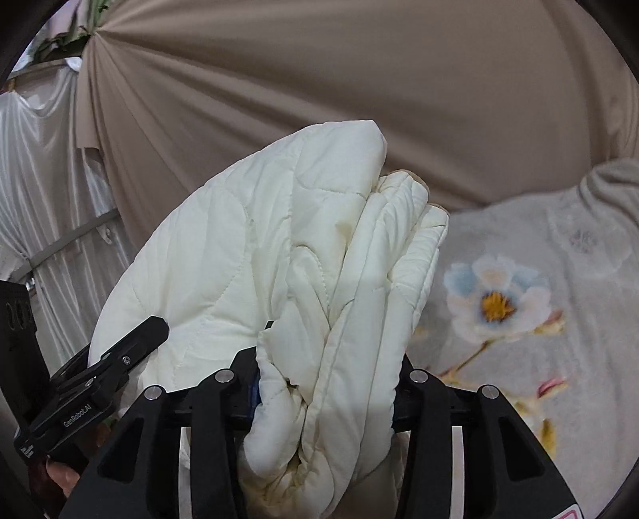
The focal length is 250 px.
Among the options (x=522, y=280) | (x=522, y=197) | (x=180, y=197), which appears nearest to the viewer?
(x=522, y=280)

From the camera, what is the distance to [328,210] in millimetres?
103

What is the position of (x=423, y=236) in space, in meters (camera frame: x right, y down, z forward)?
(0.048, -0.014, 0.109)

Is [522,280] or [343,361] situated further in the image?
[522,280]

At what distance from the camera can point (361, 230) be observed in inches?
3.77

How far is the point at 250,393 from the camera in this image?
0.238 ft

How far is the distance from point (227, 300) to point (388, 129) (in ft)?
1.299

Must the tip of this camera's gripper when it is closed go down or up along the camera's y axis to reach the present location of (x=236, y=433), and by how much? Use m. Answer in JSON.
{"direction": "down", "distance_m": 0.019}

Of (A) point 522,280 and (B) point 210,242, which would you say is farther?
(A) point 522,280

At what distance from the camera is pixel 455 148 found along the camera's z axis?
1.205 feet

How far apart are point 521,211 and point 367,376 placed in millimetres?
505

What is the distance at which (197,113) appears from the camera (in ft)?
1.352

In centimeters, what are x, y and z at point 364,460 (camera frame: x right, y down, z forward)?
(1.4, 6.6, 6.3)

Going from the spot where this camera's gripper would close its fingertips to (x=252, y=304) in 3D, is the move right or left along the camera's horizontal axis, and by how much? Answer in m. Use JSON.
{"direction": "left", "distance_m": 0.039}

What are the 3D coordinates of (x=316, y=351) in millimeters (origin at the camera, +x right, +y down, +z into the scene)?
(-2, 29, 80)

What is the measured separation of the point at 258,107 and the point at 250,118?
0.032 meters

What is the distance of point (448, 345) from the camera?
27.3 centimetres

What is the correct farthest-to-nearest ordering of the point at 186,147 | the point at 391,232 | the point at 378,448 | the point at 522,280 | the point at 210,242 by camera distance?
1. the point at 186,147
2. the point at 522,280
3. the point at 210,242
4. the point at 391,232
5. the point at 378,448

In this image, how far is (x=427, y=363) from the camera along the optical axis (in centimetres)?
26.9

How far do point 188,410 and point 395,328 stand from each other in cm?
7.8

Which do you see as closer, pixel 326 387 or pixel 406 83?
pixel 326 387

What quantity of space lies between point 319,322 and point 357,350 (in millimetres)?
17

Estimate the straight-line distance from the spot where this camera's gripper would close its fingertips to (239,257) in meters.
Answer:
0.065

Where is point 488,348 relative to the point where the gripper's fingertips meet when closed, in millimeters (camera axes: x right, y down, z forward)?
(200, 63, 107)

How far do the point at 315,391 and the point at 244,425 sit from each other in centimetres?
2.7

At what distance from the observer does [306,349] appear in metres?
0.080

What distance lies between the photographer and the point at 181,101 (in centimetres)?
39.4
